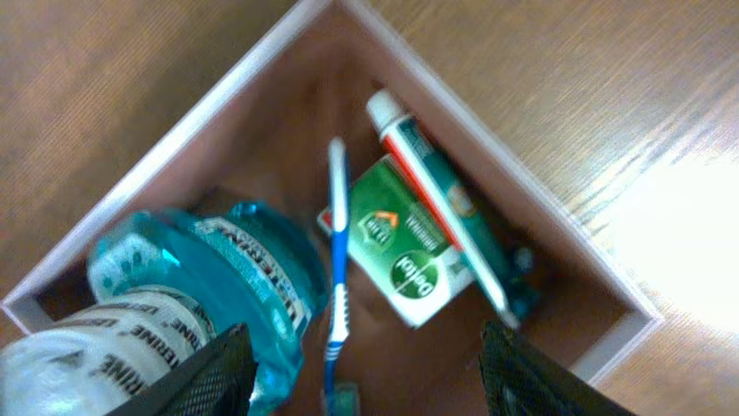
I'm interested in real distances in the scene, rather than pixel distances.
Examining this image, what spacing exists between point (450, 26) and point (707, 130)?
0.576 feet

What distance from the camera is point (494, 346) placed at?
8.6cm

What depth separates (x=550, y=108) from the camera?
237 millimetres

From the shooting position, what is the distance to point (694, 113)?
235 millimetres

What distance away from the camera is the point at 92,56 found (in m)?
0.240

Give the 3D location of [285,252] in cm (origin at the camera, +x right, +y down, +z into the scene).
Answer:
(-4.3, 2.2, 18.8)

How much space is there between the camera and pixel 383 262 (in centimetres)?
21.4

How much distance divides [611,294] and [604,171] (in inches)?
4.05

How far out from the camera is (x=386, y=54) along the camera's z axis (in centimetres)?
16.0

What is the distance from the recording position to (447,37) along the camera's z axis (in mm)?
236

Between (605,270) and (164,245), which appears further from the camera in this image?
(605,270)

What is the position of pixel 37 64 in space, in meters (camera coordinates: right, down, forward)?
(-0.217, -0.094, 0.241)

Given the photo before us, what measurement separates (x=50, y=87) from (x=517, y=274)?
314mm

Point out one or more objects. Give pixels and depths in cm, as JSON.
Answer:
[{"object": "blue toothbrush", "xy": [337, 244], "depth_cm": 20.9}, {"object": "toothpaste tube", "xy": [433, 186], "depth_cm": 20.5}, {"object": "green box", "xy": [404, 247], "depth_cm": 21.3}, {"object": "blue mouthwash bottle", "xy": [209, 283], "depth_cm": 11.6}]

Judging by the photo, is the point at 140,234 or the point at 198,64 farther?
the point at 198,64

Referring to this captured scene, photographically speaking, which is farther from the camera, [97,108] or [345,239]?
[97,108]

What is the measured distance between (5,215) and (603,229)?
1.283 feet

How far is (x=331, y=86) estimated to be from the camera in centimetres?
23.4
